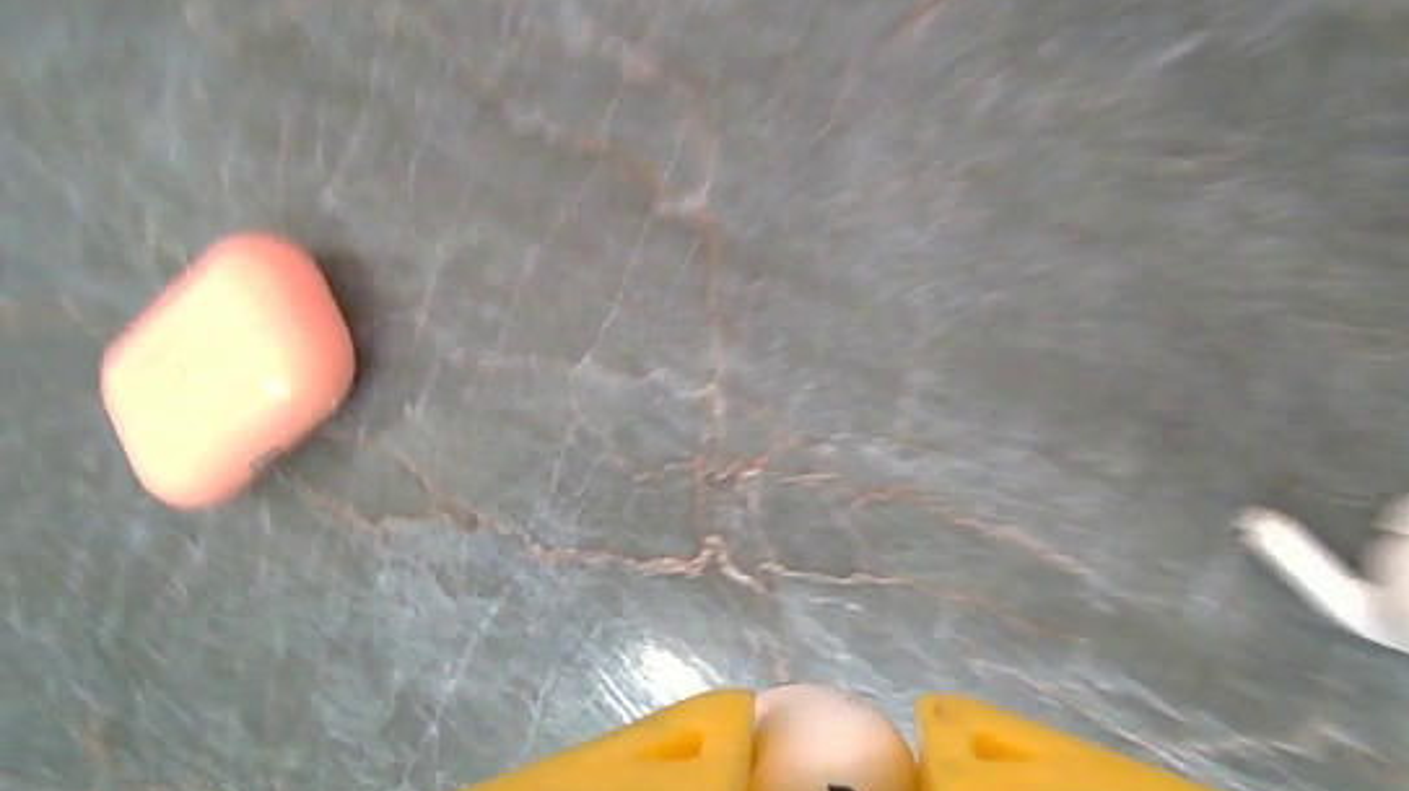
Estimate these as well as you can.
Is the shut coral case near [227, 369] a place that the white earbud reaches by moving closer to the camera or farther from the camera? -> Farther
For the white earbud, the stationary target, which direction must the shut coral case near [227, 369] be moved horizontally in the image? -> Right
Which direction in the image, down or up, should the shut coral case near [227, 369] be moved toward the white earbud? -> Down
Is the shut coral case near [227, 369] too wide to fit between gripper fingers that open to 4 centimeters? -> Yes
